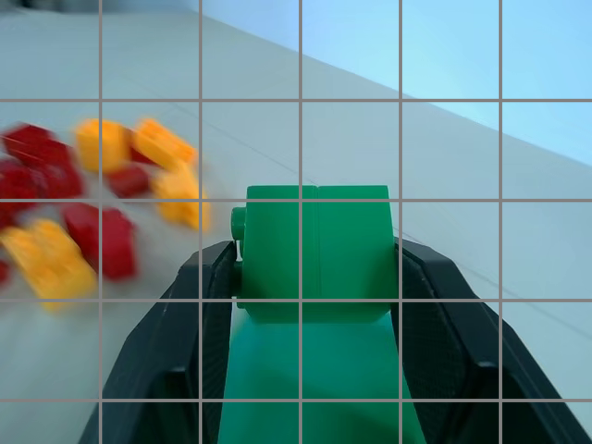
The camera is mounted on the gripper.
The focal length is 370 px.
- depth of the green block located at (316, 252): 0.090 metres
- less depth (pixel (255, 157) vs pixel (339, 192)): pixel (339, 192)
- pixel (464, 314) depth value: 0.063 metres
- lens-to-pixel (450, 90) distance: 0.544 metres
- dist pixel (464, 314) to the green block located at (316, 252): 0.037 metres
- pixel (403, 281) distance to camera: 0.083 metres
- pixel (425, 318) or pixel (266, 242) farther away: pixel (266, 242)
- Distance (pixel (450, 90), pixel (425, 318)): 0.563 metres
